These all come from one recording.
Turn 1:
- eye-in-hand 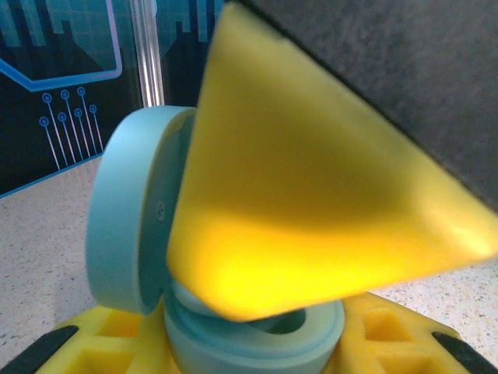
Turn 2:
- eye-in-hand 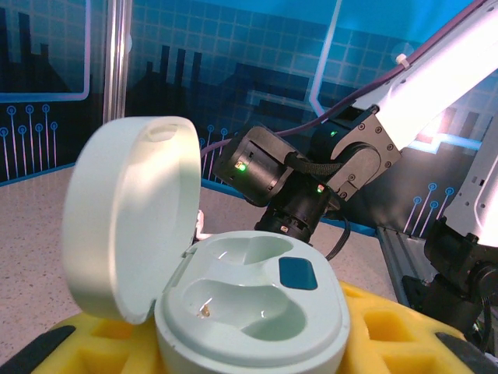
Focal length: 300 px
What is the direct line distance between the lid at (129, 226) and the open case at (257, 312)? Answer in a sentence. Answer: The lid at (129, 226) and the open case at (257, 312) are 32 mm apart.
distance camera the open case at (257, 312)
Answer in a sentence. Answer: The camera depth at the open case at (257, 312) is 62 mm.
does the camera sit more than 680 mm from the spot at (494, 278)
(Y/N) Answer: N.
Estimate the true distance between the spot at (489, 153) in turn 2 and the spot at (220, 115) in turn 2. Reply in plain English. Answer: Straight-line distance, the spot at (489, 153) in turn 2 to the spot at (220, 115) in turn 2: 554 mm.
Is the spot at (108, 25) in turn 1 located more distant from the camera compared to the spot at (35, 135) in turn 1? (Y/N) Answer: Y.
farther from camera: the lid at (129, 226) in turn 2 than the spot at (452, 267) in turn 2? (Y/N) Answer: N.
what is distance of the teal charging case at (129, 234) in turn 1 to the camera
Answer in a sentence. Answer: From the look of it, the teal charging case at (129, 234) in turn 1 is 46 mm from the camera.
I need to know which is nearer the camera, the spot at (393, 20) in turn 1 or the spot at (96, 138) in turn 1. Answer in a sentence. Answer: In the comparison between the spot at (393, 20) in turn 1 and the spot at (96, 138) in turn 1, the closer to the camera is the spot at (393, 20) in turn 1.
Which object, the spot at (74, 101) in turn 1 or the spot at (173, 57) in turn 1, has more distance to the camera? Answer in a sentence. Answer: Measured from the camera, the farther of the spot at (74, 101) in turn 1 and the spot at (173, 57) in turn 1 is the spot at (173, 57) in turn 1.
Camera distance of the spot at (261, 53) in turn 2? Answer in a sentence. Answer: From where the picture was taken, the spot at (261, 53) in turn 2 is about 686 mm away.
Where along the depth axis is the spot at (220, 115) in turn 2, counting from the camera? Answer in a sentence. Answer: The z-distance from the camera to the spot at (220, 115) in turn 2 is 752 mm.
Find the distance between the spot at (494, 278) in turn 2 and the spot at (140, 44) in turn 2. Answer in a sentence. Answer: The spot at (140, 44) in turn 2 lies at a distance from the spot at (494, 278) in turn 2 of about 825 mm.
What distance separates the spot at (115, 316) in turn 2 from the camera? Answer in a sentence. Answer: The range from the camera to the spot at (115, 316) in turn 2 is 50 mm.
